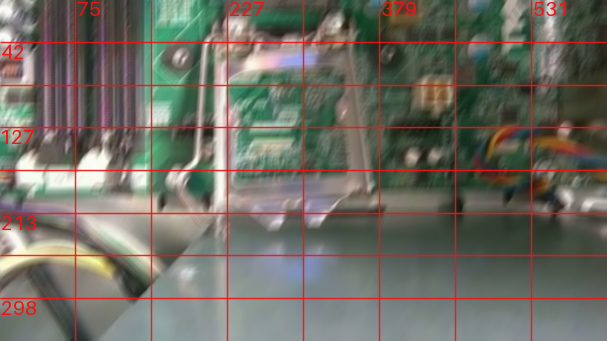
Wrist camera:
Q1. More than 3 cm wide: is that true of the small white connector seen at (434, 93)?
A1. nope

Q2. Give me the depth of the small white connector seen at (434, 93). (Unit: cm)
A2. ~15.1 cm

